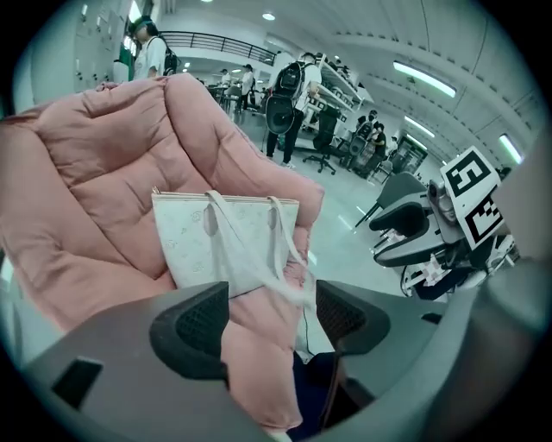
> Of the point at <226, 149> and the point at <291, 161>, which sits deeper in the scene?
the point at <291, 161>
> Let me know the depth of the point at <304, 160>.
244.7 cm
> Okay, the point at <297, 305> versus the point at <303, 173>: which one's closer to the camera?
the point at <297, 305>
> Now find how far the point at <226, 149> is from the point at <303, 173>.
185.8 cm
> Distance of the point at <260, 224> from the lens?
32.9 cm
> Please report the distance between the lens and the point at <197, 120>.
32.8 cm
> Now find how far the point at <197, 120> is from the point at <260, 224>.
39.7 cm
